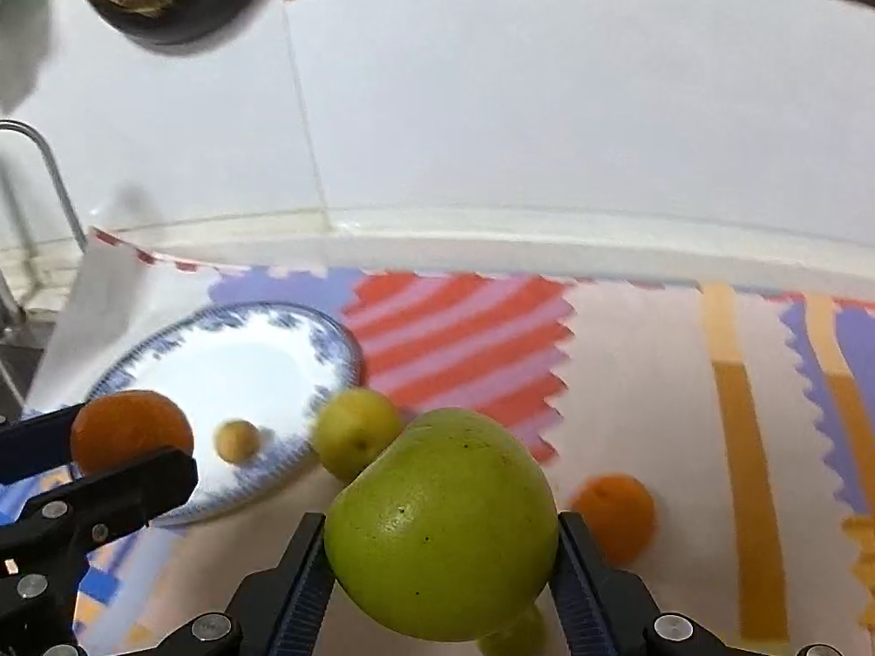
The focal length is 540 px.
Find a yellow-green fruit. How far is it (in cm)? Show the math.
Location: (357, 430)
Endpoints: (320, 461), (385, 396)
Span in the image = √((385 - 320)² + (461 - 396)²) = 92 px
Real span ≈ 4.6 cm
Distance from the camera = focal length × real span / span in the image = 540 × 4.6 / 92 = 27.0 cm
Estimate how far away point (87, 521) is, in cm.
10.6
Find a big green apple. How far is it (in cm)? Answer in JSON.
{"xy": [443, 522], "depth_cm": 9.8}
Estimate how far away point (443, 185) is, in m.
0.397
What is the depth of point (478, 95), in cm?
34.1
